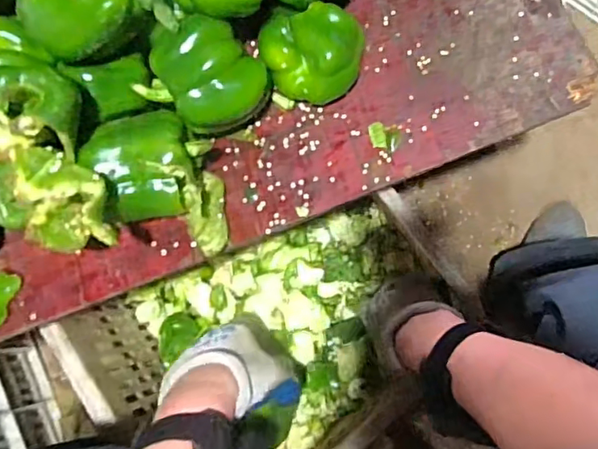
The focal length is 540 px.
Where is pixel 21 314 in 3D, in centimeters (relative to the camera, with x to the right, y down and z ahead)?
(-22.9, 7.0, 55.9)

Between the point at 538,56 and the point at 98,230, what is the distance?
0.414m

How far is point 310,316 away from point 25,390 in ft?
1.433

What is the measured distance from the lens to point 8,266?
56.5 centimetres

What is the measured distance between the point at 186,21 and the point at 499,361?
38.2cm

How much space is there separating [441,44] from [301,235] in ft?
1.039

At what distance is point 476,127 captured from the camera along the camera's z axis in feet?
1.596

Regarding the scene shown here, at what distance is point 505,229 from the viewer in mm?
791

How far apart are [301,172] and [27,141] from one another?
0.216m

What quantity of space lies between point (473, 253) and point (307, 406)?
321 mm

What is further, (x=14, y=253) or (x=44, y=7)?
(x=14, y=253)

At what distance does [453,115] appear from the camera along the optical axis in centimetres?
49.4

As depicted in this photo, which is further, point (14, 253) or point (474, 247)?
point (474, 247)

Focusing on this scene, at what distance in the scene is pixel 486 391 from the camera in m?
0.405

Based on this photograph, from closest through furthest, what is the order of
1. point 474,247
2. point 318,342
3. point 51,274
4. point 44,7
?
point 44,7
point 51,274
point 318,342
point 474,247

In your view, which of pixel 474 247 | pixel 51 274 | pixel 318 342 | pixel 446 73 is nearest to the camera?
pixel 446 73

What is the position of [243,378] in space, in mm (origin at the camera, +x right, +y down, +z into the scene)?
(-38, 124, 501)

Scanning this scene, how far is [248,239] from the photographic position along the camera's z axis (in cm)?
52.5

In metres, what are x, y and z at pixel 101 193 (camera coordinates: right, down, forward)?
(-0.142, -0.028, 0.455)

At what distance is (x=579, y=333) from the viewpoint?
39.0cm

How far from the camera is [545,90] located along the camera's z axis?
47.2 centimetres

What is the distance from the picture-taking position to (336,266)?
2.209 feet

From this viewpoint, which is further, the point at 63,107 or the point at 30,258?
the point at 30,258
